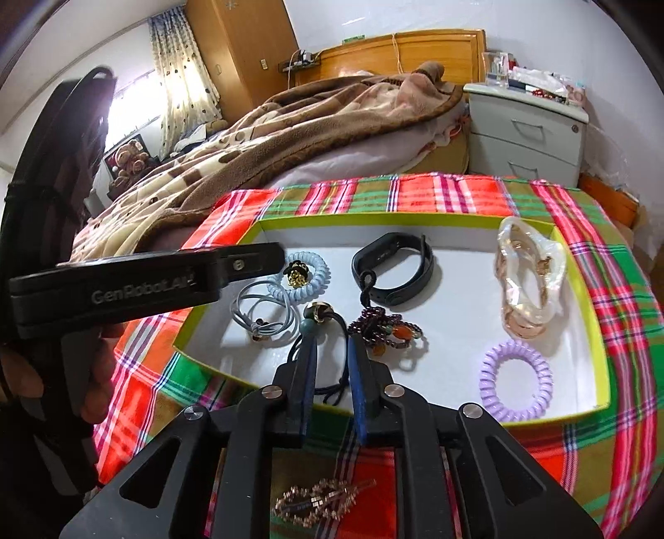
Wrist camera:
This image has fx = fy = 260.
What depth would a depth sensor at the camera report for the point at (306, 343)? I need it in inches. Close to 4.3 in.
Are the camera and the point at (337, 343) separated by more than 11 in? Return a boolean. false
what is distance of the point at (465, 267) to the camera
I need it in inches. Depth: 7.1 in.
The point at (518, 207) closer than the point at (188, 86)? Return a boolean. true
At what distance from the camera does the point at (249, 281) appear? I need it in inches. About 9.0 in from the camera.
In this picture, how far from the camera is the point at (486, 184)? I need it in inches. Around 9.6 in.
